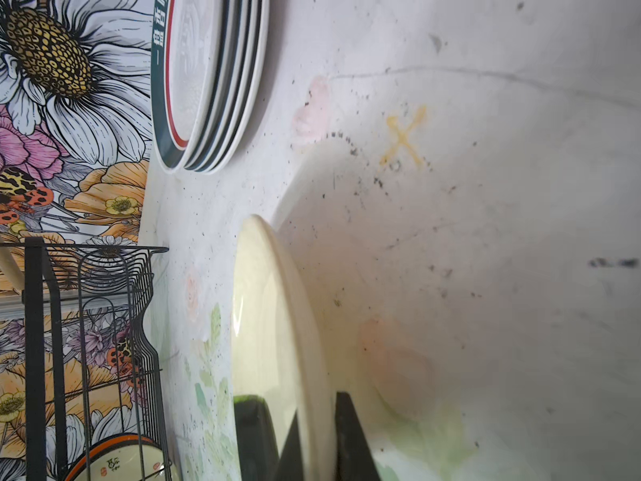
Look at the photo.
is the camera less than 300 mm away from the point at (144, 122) No.
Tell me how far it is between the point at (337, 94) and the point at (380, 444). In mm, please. 159 mm.
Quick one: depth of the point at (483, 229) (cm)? 8.8 cm.
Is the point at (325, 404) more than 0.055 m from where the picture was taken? Yes.
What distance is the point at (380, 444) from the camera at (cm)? 11.9 cm.
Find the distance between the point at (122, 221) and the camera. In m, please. 0.647 m.
